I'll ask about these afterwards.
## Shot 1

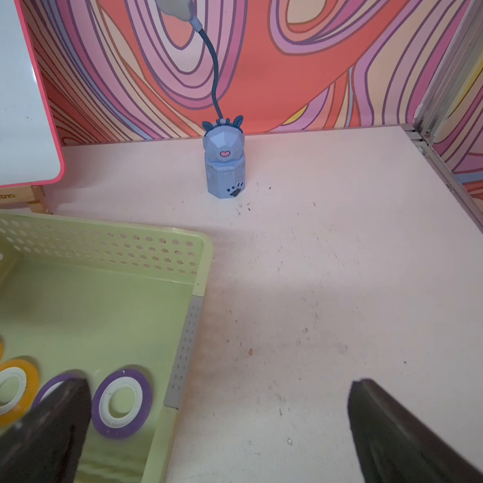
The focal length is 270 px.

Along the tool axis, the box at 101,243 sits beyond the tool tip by 8.4 inches.
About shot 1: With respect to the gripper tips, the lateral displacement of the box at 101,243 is 5.7 inches left.
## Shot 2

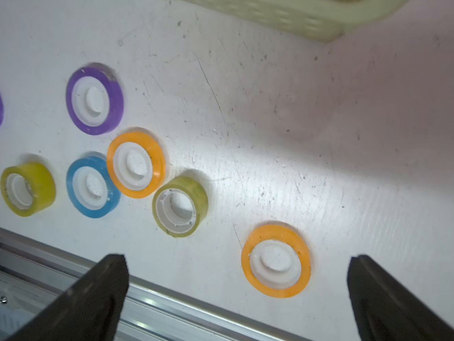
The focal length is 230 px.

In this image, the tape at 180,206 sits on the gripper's left.
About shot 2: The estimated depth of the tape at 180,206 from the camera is 8.2 inches.
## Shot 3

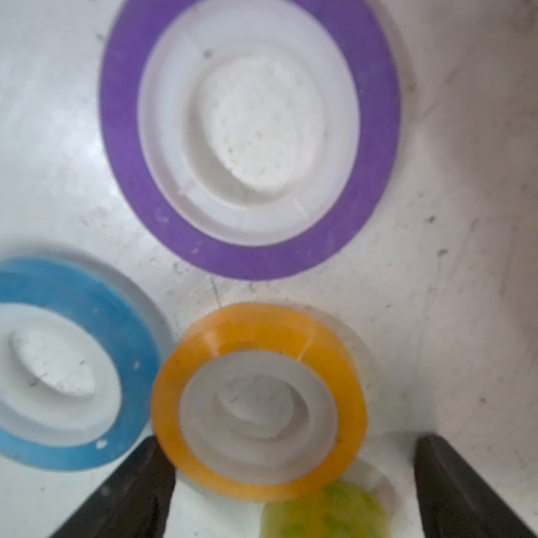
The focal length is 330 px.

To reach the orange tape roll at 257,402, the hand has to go left.
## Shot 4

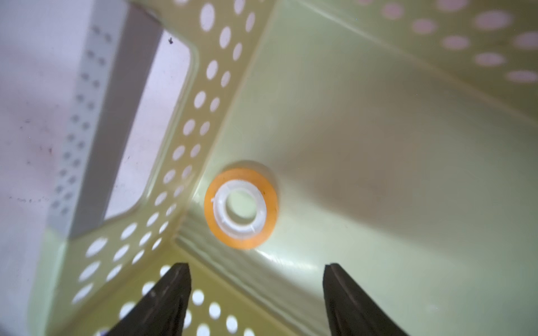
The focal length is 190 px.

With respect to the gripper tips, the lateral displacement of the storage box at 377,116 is 2.7 inches right.
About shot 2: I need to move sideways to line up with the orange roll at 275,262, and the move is 1.1 inches right.
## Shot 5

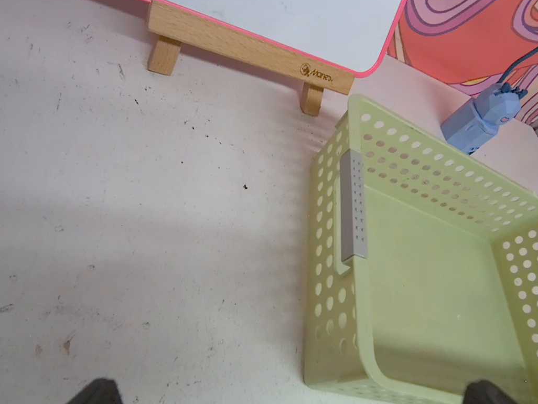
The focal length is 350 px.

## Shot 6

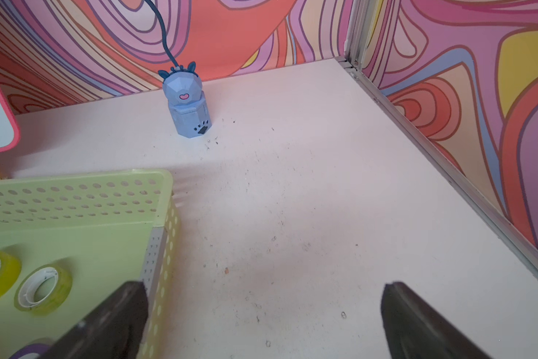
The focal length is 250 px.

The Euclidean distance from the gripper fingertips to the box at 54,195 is 11.9 inches.
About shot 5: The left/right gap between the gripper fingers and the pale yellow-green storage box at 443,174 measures 5.9 inches right.
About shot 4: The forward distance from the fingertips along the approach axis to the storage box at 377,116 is 2.0 inches.
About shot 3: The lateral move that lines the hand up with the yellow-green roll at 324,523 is 0.2 inches right.
